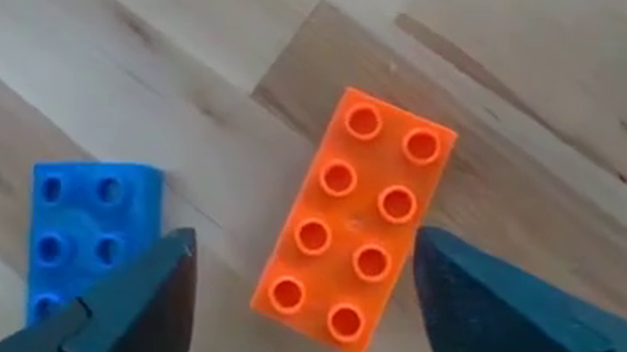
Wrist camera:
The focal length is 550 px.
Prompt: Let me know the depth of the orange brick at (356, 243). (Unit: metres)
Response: 0.141 metres

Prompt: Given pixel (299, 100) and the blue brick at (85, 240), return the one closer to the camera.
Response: the blue brick at (85, 240)

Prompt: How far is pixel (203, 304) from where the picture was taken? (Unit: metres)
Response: 0.161 metres

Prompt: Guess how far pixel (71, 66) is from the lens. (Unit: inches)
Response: 6.6 inches

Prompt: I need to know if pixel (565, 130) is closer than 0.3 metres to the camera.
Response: yes

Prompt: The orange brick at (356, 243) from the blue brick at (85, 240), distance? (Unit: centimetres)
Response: 7.2 centimetres

